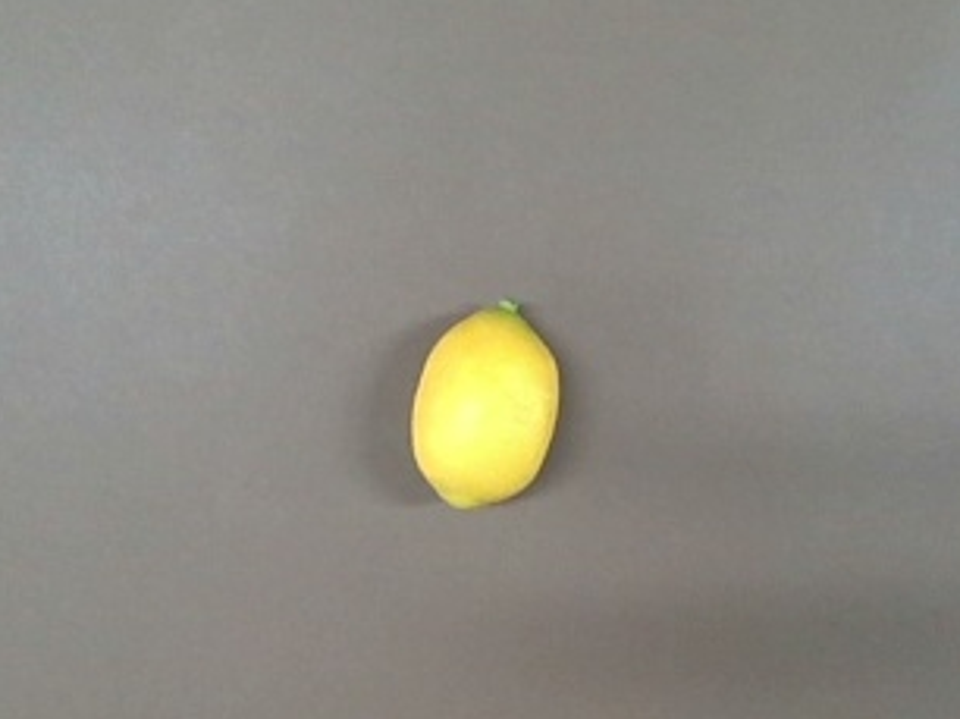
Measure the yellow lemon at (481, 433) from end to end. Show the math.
Real span ~ 9.3 cm
Edge pixels: (469, 510), (503, 303)
Apparent span = sqrt((503 - 469)**2 + (510 - 303)**2) = 210 px
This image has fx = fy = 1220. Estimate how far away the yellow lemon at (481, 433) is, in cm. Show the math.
Distance from the camera = focal length * real span / apparent span = 1220 * 9.3 / 210 = 54.0 cm
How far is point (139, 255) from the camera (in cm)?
55.8
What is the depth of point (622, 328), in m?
0.57
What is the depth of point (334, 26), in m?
0.55
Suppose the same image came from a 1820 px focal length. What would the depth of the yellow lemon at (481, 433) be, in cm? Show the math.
Distance from the camera = focal length * real span / apparent span = 1820 * 9.3 / 210 = 80.6 cm
